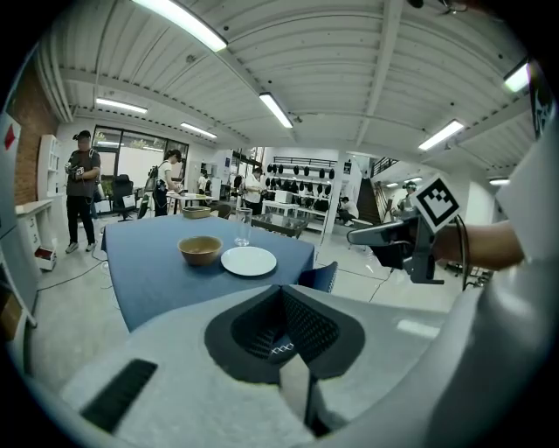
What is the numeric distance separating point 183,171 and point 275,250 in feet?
19.358

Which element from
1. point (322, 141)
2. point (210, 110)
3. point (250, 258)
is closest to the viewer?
point (250, 258)

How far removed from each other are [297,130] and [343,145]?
145.6cm

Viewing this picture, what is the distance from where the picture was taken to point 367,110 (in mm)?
1741

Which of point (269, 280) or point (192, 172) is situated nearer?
point (269, 280)

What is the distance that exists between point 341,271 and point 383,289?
2.195 feet

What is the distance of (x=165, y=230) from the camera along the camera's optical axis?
457 millimetres

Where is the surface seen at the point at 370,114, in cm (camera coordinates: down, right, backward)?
(-200.4, 170.2, -176.1)

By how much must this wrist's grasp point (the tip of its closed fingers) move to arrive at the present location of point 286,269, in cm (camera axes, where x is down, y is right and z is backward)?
(8.2, 1.0, -24.6)

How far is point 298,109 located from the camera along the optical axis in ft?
7.903

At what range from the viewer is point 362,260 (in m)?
2.252

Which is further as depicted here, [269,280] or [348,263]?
[348,263]

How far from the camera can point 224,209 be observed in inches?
79.54

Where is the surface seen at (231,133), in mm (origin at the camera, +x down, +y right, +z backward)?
(-2942, -1588, -3797)

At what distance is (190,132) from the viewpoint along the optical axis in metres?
3.842

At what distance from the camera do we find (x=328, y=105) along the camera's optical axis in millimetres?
2058

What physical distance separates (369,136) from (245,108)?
127.24 inches

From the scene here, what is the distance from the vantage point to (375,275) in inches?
69.49

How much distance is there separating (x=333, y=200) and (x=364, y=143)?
1991 millimetres

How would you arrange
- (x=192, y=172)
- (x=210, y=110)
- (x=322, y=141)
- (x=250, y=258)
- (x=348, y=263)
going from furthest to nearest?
(x=192, y=172) → (x=322, y=141) → (x=210, y=110) → (x=348, y=263) → (x=250, y=258)

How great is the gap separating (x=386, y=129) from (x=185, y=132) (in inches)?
250.42

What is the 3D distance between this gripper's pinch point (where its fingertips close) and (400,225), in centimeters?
19.2

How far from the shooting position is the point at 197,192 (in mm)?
4711

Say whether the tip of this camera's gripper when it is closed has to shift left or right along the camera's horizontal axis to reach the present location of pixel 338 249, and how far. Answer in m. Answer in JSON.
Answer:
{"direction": "right", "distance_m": 1.254}

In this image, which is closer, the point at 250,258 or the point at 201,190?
the point at 250,258

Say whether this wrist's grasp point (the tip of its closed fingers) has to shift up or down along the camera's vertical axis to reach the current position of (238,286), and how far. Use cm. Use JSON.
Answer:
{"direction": "down", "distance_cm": 8.7}

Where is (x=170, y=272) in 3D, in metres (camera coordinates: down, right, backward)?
(0.118, -0.252, -0.244)
